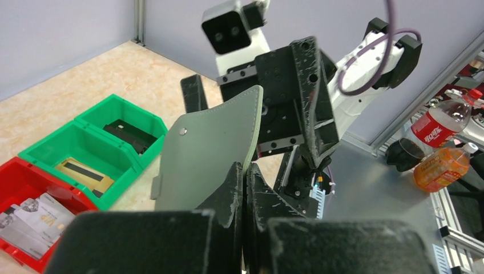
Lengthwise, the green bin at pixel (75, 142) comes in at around 7 inches.
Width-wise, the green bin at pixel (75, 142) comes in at 5 inches.
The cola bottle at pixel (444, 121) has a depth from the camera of 29 inches.
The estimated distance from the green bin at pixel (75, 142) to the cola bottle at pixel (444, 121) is 39 inches.
